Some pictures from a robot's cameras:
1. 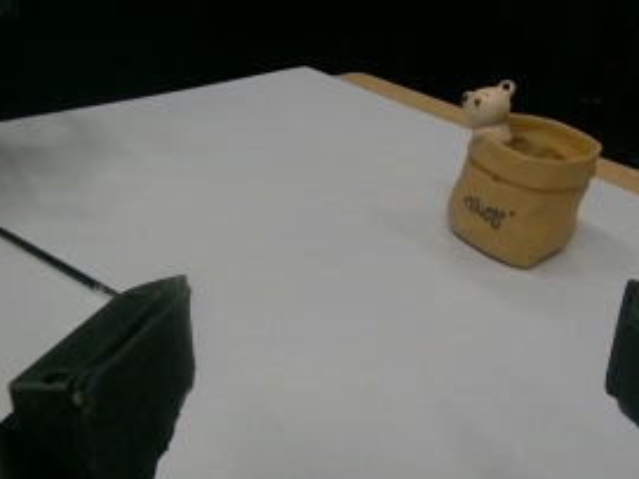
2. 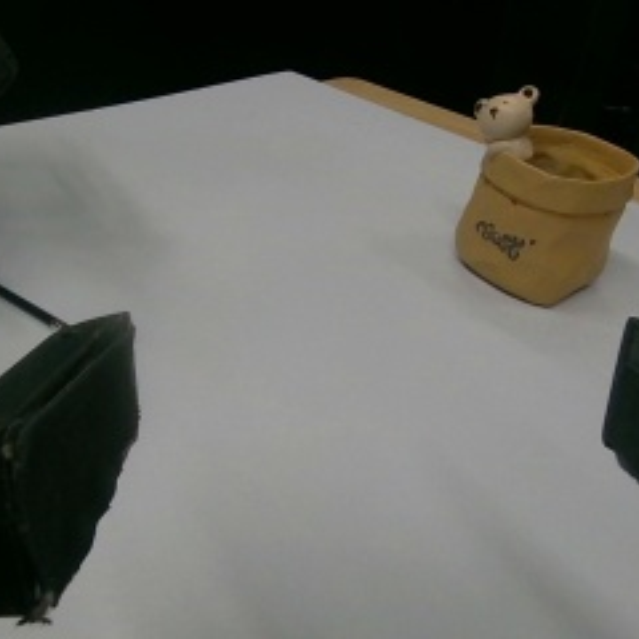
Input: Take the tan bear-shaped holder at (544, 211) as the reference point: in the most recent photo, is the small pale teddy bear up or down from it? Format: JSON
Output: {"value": "up"}
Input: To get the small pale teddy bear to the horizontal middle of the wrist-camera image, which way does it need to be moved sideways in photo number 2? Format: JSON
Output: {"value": "left"}
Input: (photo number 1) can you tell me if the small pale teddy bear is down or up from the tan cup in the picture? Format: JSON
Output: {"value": "up"}
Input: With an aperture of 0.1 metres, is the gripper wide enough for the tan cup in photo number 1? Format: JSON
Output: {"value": true}
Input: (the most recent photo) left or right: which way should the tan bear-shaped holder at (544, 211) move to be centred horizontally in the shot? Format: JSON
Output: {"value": "left"}
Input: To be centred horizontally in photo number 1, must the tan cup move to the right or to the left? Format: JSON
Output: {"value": "left"}
